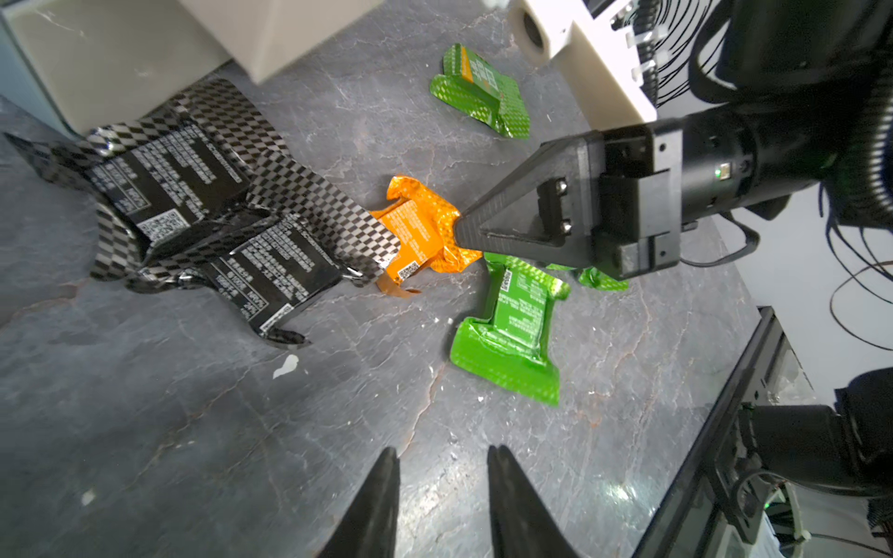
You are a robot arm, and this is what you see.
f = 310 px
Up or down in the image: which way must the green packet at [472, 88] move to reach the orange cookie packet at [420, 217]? down
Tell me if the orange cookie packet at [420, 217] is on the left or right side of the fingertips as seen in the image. left
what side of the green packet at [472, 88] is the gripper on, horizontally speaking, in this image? left
